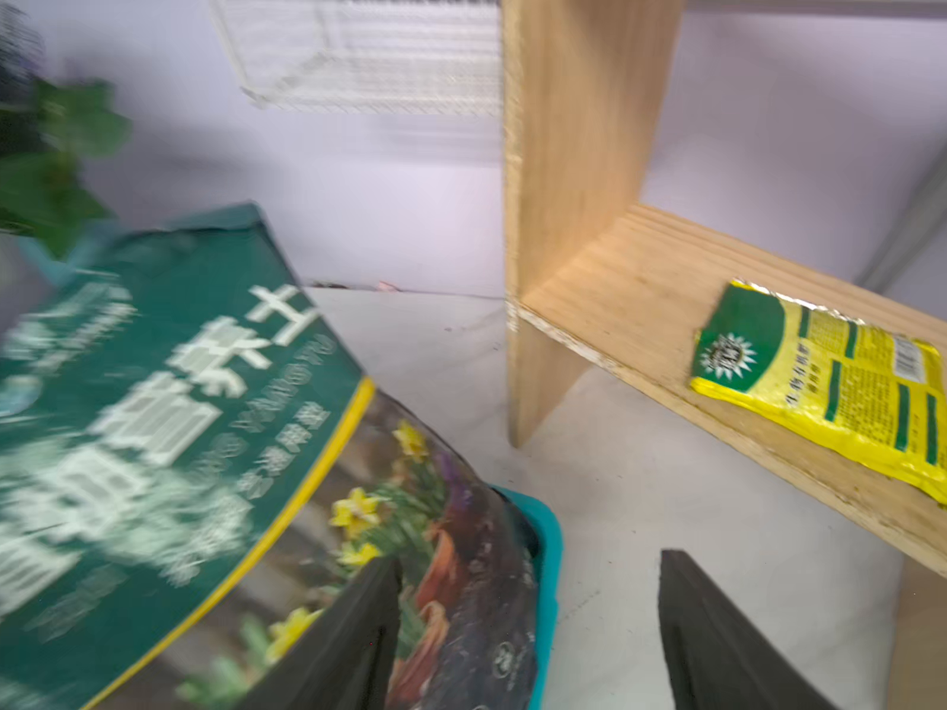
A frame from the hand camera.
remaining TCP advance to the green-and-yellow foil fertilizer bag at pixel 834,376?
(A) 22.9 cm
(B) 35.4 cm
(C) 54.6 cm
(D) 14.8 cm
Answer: (D) 14.8 cm
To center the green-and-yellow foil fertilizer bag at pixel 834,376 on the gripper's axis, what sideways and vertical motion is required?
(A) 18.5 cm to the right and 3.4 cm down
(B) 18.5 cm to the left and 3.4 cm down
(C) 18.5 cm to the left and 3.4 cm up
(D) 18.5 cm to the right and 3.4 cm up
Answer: (A) 18.5 cm to the right and 3.4 cm down
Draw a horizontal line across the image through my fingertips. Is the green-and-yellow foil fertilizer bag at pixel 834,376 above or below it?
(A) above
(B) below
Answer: (A) above
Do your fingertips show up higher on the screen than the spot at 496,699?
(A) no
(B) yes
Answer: (B) yes
